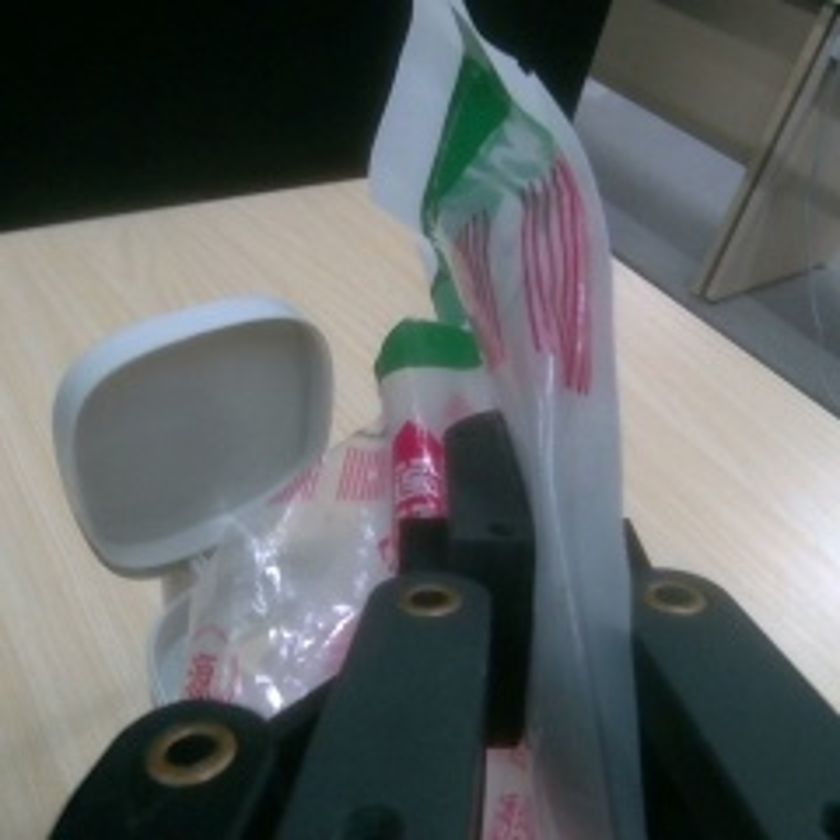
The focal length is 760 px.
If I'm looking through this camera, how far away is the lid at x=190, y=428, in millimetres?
roughly 197 millimetres
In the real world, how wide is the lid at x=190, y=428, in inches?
roughly 2.9 inches
